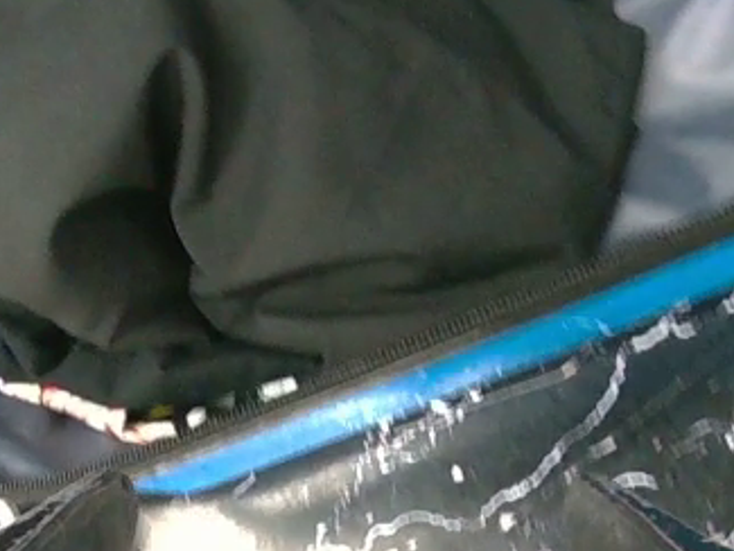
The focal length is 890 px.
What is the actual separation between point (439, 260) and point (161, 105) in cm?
9.3

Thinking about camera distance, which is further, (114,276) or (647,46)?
(647,46)

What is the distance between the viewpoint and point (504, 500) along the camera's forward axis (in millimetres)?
341

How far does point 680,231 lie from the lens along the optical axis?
0.794 feet

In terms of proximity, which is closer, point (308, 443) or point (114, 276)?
point (114, 276)

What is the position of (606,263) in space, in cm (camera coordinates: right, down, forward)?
(6.7, -0.3, 25.1)

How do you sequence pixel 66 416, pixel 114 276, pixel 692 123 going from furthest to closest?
1. pixel 692 123
2. pixel 66 416
3. pixel 114 276

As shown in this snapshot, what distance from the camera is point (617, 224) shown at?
1.059 feet

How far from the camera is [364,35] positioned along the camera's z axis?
10.54 inches

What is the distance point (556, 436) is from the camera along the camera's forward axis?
343mm

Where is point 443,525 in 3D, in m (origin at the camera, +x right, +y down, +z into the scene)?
(0.031, 0.099, 0.343)

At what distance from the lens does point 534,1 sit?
319mm

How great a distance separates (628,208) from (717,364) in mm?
71

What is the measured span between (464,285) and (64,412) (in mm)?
147

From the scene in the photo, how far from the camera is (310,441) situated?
34.8 cm

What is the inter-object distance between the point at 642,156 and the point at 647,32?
2.15 inches

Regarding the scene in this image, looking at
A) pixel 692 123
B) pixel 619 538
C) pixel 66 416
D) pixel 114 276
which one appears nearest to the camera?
pixel 619 538

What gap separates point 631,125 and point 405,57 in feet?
0.34

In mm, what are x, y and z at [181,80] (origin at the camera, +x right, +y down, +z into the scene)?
(-49, -51, 241)

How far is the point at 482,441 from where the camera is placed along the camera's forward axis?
35.0 cm

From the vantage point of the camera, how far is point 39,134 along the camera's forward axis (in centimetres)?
23.0

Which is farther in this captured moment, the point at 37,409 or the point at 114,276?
the point at 37,409

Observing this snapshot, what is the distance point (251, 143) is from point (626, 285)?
0.378 feet
